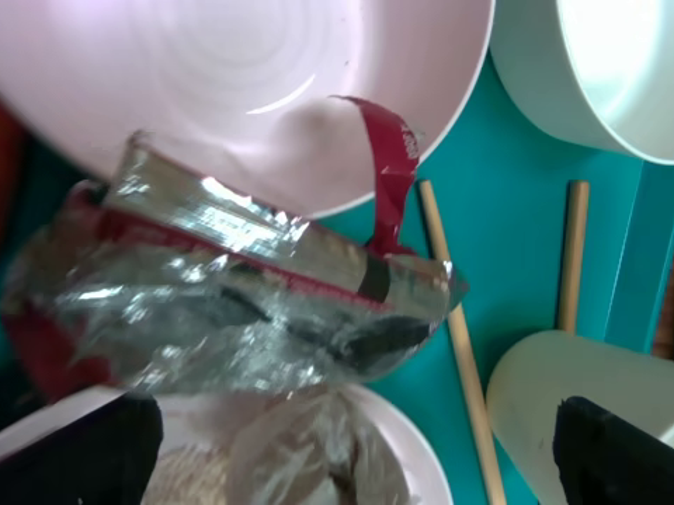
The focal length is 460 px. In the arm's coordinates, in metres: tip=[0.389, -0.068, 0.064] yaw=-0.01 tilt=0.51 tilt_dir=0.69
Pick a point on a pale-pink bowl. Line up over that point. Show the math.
Pale-pink bowl: pixel (233, 84)
Spot straight below the gripper: (328, 384)
Offset right in the picture: about -0.014 m
Offset up in the picture: about 0.077 m
Picture right, in the arm's axes = (cos(yaw), sin(yaw)) = (cos(-0.01), sin(-0.01)) = (1.000, -0.010)
Picture up, in the arm's axes = (-sin(yaw), cos(yaw)) = (0.010, 1.000)
Move = offset right * picture right + offset up * picture up = -0.014 * (1.000, -0.010) + 0.077 * (0.010, 1.000) = (-0.013, 0.077) m
New position = tip + move = (0.389, -0.068) + (-0.013, 0.077) = (0.376, 0.009) m
Length of the move = sqrt((-0.013)^2 + 0.077^2) = 0.078 m
Lined up to begin with (within 0.02 m)? 0.078 >= 0.02, so no
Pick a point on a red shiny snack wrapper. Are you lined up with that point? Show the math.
Red shiny snack wrapper: pixel (233, 296)
Spot straight below the gripper: (328, 384)
Offset right in the picture: about -0.023 m
Offset up in the picture: about 0.026 m
Picture right, in the arm's axes = (cos(yaw), sin(yaw)) = (cos(-0.01), sin(-0.01)) = (1.000, -0.010)
Picture up, in the arm's axes = (-sin(yaw), cos(yaw)) = (0.010, 1.000)
Move = offset right * picture right + offset up * picture up = -0.023 * (1.000, -0.010) + 0.026 * (0.010, 1.000) = (-0.023, 0.026) m
New position = tip + move = (0.389, -0.068) + (-0.023, 0.026) = (0.366, -0.042) m
Length of the move = sqrt((-0.023)^2 + 0.026^2) = 0.035 m
Lined up (within 0.02 m)? 0.035 >= 0.02, so no
